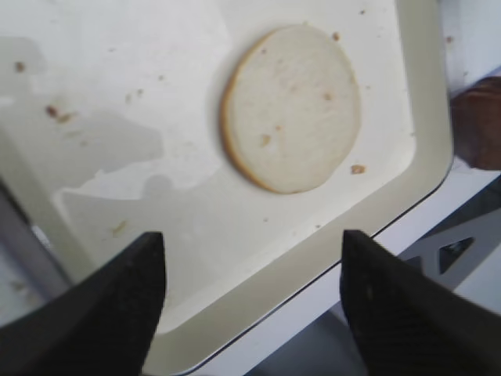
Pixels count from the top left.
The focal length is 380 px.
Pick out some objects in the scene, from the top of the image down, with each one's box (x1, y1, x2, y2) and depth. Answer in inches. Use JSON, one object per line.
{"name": "white plastic tray", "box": [0, 0, 451, 372], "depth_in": 6.8}
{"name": "round beige disc", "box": [221, 25, 360, 193], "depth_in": 8.7}
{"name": "brown object", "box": [15, 62, 25, 73], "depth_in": 5.9}
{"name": "brown object", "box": [451, 77, 501, 170], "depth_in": 10.3}
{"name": "brown object", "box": [45, 106, 58, 118], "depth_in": 6.3}
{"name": "brown object", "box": [351, 164, 366, 175], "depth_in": 10.3}

